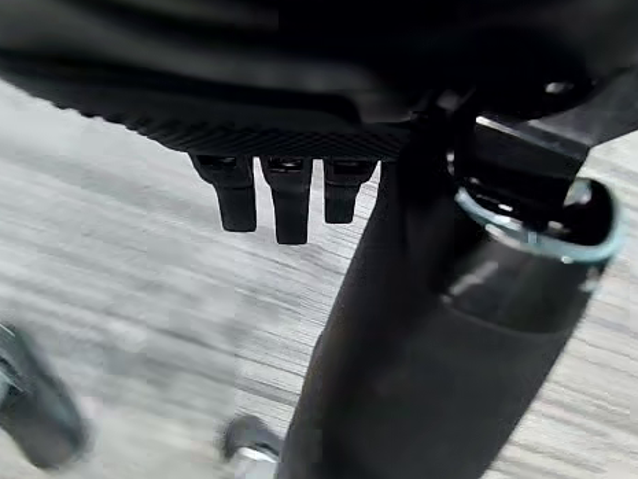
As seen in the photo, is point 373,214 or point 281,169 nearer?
point 373,214

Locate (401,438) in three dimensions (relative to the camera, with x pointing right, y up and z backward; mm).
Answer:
(21, -51, -105)

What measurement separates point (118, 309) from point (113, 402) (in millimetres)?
120

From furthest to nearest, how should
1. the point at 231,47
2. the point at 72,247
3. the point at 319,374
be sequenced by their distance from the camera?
the point at 72,247, the point at 319,374, the point at 231,47

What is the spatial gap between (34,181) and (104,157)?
0.09 meters

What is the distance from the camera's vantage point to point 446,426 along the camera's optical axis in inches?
3.88

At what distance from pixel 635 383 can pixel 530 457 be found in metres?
0.19

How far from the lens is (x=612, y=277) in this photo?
22.79 inches

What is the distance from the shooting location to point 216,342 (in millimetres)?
559

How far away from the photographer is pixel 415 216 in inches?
3.45

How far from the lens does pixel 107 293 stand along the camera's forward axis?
559 millimetres

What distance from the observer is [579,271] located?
7.6 centimetres

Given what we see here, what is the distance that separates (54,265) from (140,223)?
0.12 meters

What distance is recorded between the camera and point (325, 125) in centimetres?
7.8

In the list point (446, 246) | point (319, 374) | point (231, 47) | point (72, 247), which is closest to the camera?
point (231, 47)

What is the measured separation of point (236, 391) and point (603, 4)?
572 mm

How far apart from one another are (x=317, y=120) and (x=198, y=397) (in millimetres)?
555

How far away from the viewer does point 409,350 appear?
0.09m

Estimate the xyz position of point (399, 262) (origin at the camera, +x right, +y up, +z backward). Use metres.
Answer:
(0.018, -0.005, -0.092)

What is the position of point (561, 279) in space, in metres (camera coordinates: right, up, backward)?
(0.046, -0.007, -0.076)

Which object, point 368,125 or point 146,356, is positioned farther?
point 146,356

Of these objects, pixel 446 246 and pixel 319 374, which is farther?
pixel 319 374

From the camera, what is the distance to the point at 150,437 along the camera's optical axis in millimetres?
556
